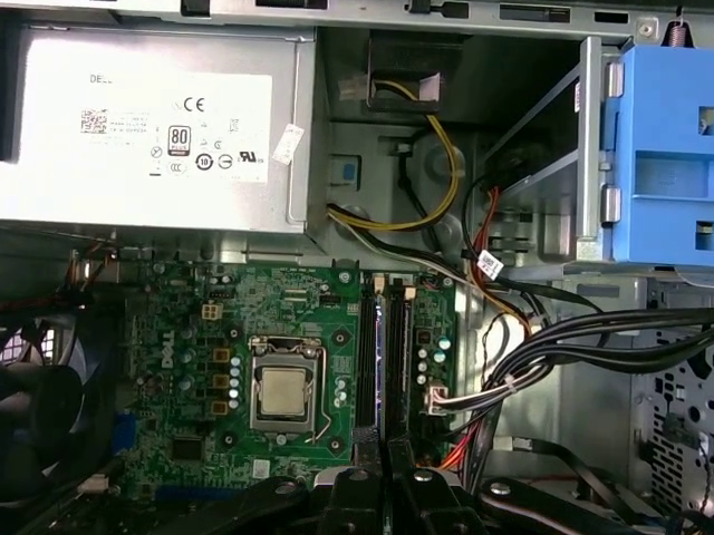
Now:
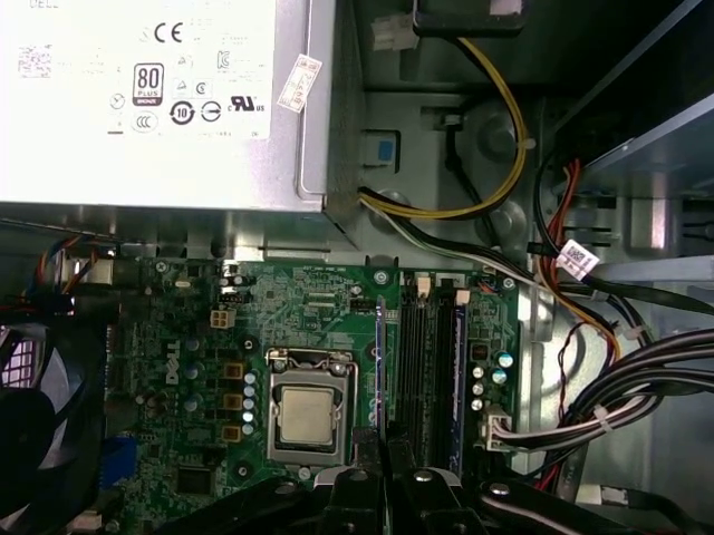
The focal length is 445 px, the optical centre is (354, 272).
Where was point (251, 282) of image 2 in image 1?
[236, 281]
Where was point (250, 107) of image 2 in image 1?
[253, 159]
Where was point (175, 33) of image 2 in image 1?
[199, 105]
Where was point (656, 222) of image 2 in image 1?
[563, 233]
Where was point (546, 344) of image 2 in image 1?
[478, 331]
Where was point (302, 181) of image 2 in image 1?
[290, 211]
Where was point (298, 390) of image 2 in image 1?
[276, 370]
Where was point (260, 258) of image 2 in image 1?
[243, 260]
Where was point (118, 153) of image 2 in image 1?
[157, 189]
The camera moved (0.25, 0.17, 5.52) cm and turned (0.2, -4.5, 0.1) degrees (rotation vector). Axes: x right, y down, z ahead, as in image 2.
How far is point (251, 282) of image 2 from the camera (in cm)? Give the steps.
In image 1: (236, 281)
Lens distortion: small
Without the rotation = (236, 281) rotated by (-0.2, 4.5, -0.1) degrees = (273, 283)
Disparity in x = 273 - 251 = 22 px
Pixels from centre = 273 - 354 = -81 px
Depth = (focal length * move right - pixels from centre * move ahead) / disparity = (445 * 0.25 - (-81) * 5.52) / 22 = (111.25 - (-447.12)) / 22 = 558.37 / 22 = 25.4 cm
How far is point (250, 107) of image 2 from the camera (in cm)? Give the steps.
In image 1: (253, 159)
Lens distortion: small
Without the rotation = (253, 159) rotated by (-0.2, 4.5, -0.1) degrees = (289, 162)
Disparity in y = 162 - 107 = 55 px
Pixels from centre = 162 - 272 = -110 px
Depth = (focal length * move down - pixels from centre * move ahead) / disparity = (445 * 0.17 - (-110) * 5.52) / 55 = (75.65 - (-607.2)) / 55 = 682.85 / 55 = 12.4 cm
